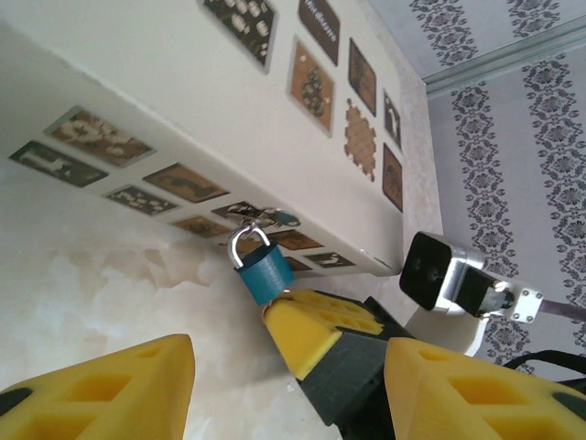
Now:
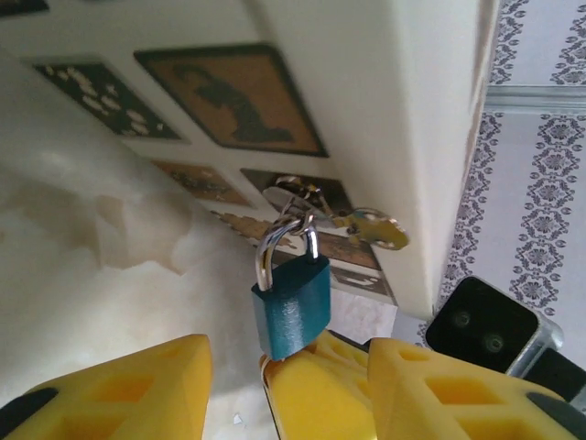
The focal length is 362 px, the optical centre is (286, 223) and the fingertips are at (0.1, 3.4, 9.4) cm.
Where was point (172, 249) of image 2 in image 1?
[197, 272]
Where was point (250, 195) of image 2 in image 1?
[225, 223]
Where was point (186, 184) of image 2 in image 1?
[195, 231]
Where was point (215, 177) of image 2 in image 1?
[204, 220]
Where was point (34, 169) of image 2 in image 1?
[112, 244]
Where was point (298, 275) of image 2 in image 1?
[257, 254]
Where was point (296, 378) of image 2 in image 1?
[279, 315]
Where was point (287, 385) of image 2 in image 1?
[274, 320]
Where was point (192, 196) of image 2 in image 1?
[201, 237]
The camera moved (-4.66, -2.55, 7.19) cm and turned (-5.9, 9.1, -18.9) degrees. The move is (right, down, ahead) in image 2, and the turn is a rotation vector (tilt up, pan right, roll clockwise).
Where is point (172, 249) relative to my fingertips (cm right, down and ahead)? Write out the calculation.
In image 1: (197, 272)
Lens distortion: small
Corrected for the turn = (197, 272) rotated by (5.9, -9.1, 18.9) degrees = (129, 194)
Shift in y = 194 - 249 = -55 px
Pixels from centre = 194 - 223 = -29 px
Depth = (focal length * move down - pixels from centre * move ahead) / shift = (362 * (-2.55) - (-29) * 7.19) / (-55) = (-923.1 - (-208.51)) / (-55) = -714.59 / (-55) = 13.0 cm
Right of the camera = (x - centre x) * depth / focal length = (172 - 286) * 13.0 / 362 = -4.1 cm
Down from the camera = (y - centre y) * depth / focal length = (249 - 223) * 13.0 / 362 = 0.9 cm
Offset = (right, down, depth) - fingertips = (-4.1, 0.9, 13.0) - (0.1, 3.4, 9.4) = (-4.2, -2.5, 3.6) cm
Between the fingers? no
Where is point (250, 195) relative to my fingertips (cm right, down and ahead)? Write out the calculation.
In image 1: (225, 223)
Lens distortion: small
Corrected for the turn = (225, 223) rotated by (5.9, -9.1, 18.9) degrees = (174, 155)
Shift in x = 174 - 250 = -76 px
Pixels from centre = 174 - 286 = -112 px
Depth = (focal length * move right - pixels from centre * move ahead) / shift = (362 * (-4.66) - (-112) * 7.19) / (-76) = (-1686.92 - (-805.28)) / (-76) = -881.64 / (-76) = 11.6 cm
Right of the camera = (x - centre x) * depth / focal length = (250 - 286) * 11.6 / 362 = -1.2 cm
Down from the camera = (y - centre y) * depth / focal length = (195 - 223) * 11.6 / 362 = -0.9 cm
Offset = (right, down, depth) - fingertips = (-1.2, -0.9, 11.6) - (0.1, 3.4, 9.4) = (-1.3, -4.3, 2.2) cm
Between the fingers? no
